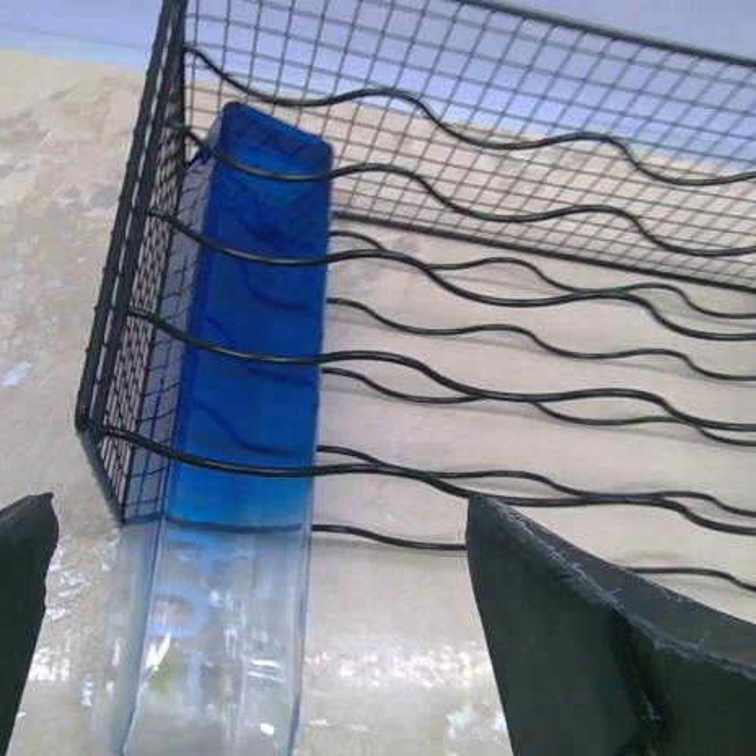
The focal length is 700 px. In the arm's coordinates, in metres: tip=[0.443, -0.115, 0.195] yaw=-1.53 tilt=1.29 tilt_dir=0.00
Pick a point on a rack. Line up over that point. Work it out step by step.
Rack: at (619, 256)
Where the gripper would land: (222, 598)
Gap right in the image ≈ 0.236 m
Gap up in the image ≈ 0.220 m
Image right, in the arm's axes = (cos(yaw), sin(yaw)) = (cos(-1.53), sin(-1.53)) = (0.041, -0.999)
Image up, in the arm's axes = (-sin(yaw), cos(yaw)) = (0.999, 0.041)
Move = gap right × image right + gap up × image up = 0.236 × (0.041, -0.999) + 0.220 × (0.999, 0.041) = (0.229, -0.227) m
Goal = tip + move = (0.443, -0.115) + (0.229, -0.227) = (0.672, -0.342) m
Length of the move = √(0.229² + (-0.227)²) = 0.322 m
Lined up before moving (within 0.02 m)? 0.322 ≥ 0.02, so no
